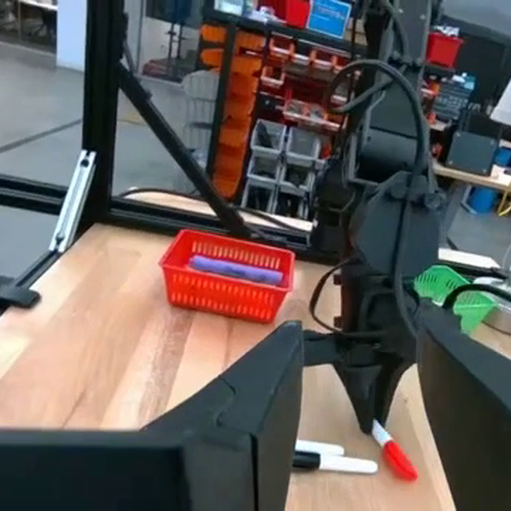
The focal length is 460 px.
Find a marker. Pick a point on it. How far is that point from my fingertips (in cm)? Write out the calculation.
Where the fingertips would meet: pixel (356, 335), depth ≈ 10.9 cm
Marker: pixel (396, 459), depth ≈ 39.6 cm
Ahead = object depth − fingertip depth = 39.6 − 10.9 = 28.7 cm
Right of the fingertips ≈ 6.3 cm
Down from the fingertips ≈ 15.6 cm
Distance = √(ahead² + right² + down²) = √(28.7² + 6.3² + 15.6²) = 33.3 cm
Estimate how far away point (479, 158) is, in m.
2.299
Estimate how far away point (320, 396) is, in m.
0.456
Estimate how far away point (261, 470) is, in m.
0.062
